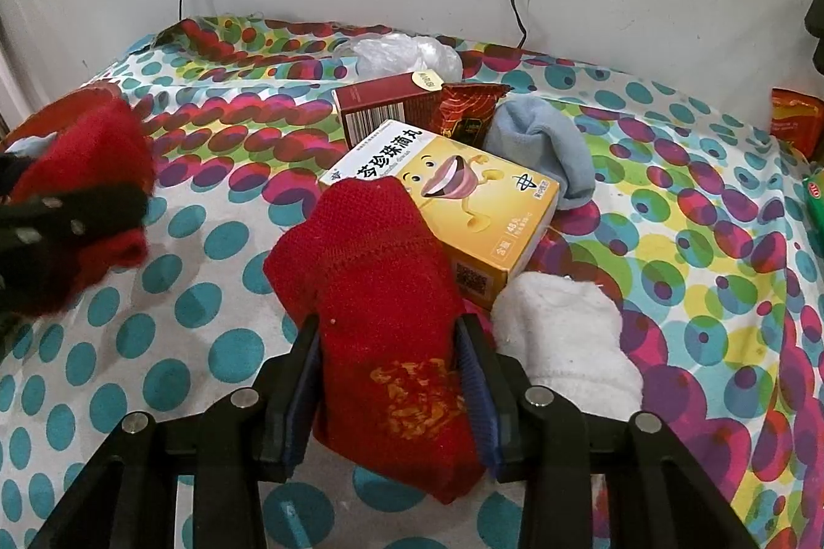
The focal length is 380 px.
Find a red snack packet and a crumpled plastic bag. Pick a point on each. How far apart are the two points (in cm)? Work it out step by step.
Red snack packet: pixel (469, 110), depth: about 14.9 cm
Crumpled plastic bag: pixel (404, 54), depth: about 21.9 cm
Offset in the image plane: about 6.4 cm
Depth offset = 21.9 - 14.9 = 7.0 cm
Straight-line distance = sqrt(offset in the image plane^2 + depth offset^2) = sqrt(6.4^2 + 7.0^2) = 9.5 cm
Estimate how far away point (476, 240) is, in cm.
12.4
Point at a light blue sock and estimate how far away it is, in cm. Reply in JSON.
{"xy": [540, 144], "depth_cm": 13.8}
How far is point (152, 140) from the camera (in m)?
0.253
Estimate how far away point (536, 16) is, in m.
0.257
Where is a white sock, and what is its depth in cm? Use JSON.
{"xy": [565, 335], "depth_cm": 8.8}
